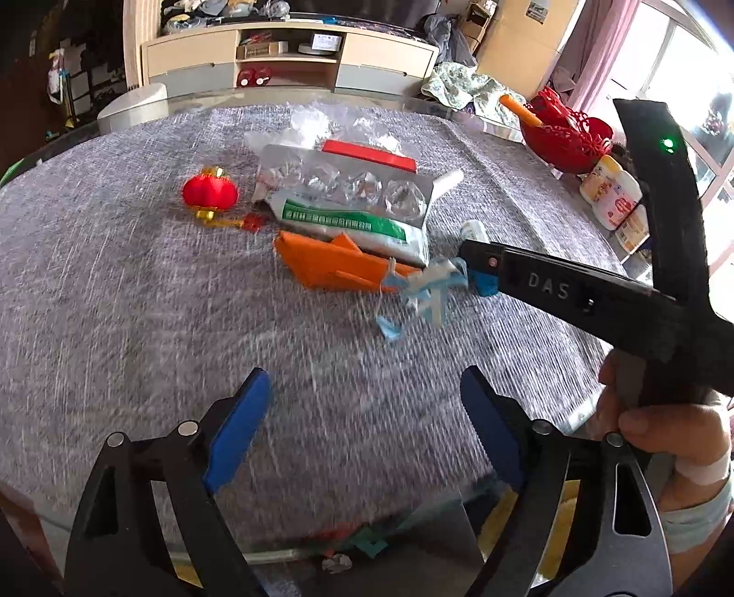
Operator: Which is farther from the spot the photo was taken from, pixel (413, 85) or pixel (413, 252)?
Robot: Out of pixel (413, 85) and pixel (413, 252), the one further from the camera is pixel (413, 85).
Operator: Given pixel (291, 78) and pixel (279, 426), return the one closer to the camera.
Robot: Between pixel (291, 78) and pixel (279, 426), the one closer to the camera is pixel (279, 426).
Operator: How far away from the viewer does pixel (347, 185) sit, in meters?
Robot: In camera coordinates, pixel (347, 185) has a depth of 0.153 meters.
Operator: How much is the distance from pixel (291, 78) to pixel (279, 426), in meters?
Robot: distance from pixel (291, 78) to pixel (279, 426) is roughly 1.632 meters
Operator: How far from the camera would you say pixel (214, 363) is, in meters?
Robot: The camera is separated from pixel (214, 363) by 0.115 meters.
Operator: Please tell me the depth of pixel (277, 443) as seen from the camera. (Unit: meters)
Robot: From where the picture was taken, pixel (277, 443) is about 0.103 meters away.
